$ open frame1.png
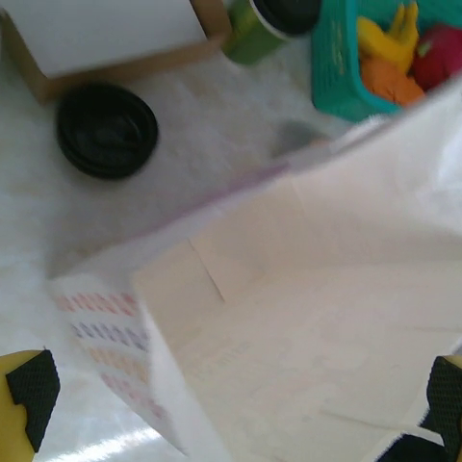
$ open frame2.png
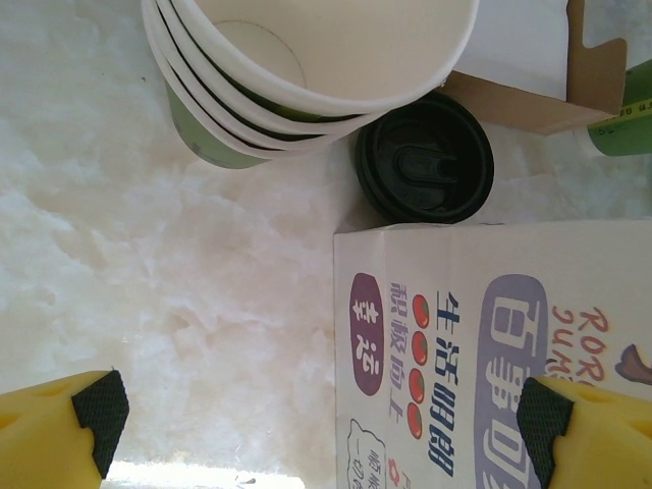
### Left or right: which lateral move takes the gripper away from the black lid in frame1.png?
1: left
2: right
2

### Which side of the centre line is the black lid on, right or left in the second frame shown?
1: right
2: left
1

